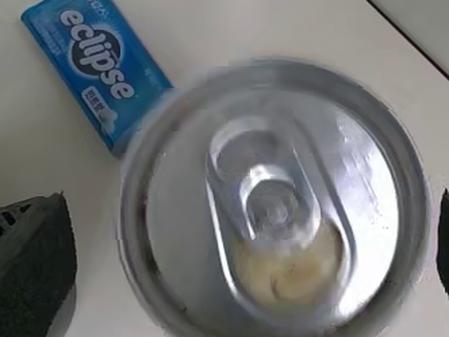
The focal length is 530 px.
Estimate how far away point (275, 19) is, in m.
0.263
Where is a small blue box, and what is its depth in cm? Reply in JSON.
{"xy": [98, 60], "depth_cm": 23.4}
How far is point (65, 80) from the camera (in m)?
0.234
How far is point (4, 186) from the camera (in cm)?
24.2
